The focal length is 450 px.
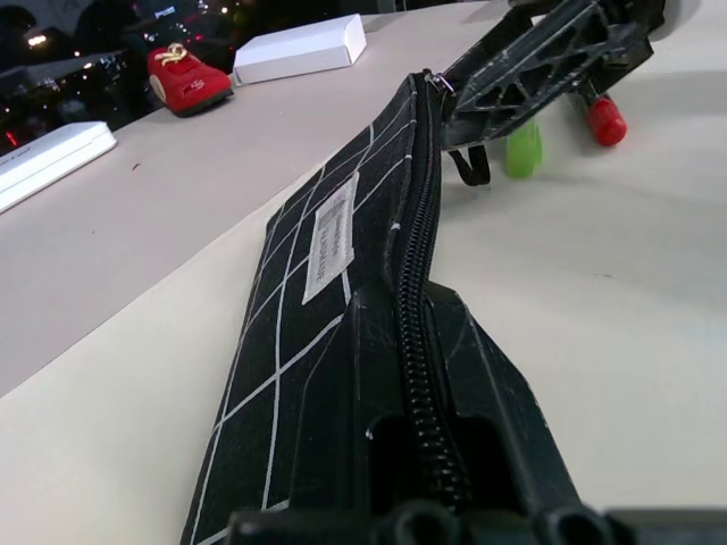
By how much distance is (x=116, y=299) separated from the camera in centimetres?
27.9

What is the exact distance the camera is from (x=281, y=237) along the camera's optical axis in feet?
0.706

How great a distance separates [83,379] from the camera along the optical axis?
0.741 feet

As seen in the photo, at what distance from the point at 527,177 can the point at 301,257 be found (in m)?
0.152

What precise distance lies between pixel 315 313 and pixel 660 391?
0.115 meters

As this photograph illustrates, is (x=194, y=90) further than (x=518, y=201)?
Yes

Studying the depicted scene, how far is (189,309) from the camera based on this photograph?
0.818 feet

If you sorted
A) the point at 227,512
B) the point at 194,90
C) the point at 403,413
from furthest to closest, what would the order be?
1. the point at 194,90
2. the point at 227,512
3. the point at 403,413

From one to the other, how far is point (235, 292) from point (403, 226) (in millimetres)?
162

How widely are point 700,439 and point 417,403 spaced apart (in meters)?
0.120

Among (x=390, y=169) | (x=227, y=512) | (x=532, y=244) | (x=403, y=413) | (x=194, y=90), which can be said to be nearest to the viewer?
(x=403, y=413)

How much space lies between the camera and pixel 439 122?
15.3cm

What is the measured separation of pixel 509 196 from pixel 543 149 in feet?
0.178

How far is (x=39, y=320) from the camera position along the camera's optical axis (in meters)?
0.283

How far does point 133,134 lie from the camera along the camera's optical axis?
58.3 centimetres

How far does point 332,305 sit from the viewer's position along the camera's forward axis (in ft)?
0.425

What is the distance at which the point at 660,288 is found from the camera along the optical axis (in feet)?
0.580

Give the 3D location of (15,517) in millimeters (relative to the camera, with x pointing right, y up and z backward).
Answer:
(-136, -97, -172)

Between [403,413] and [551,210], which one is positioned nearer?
[403,413]

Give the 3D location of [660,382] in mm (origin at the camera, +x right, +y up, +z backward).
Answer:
(98, -37, -148)

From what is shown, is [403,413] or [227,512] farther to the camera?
[227,512]

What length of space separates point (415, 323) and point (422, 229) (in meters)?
0.038

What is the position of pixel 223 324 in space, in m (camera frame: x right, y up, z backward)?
(-0.073, -0.028, -0.231)
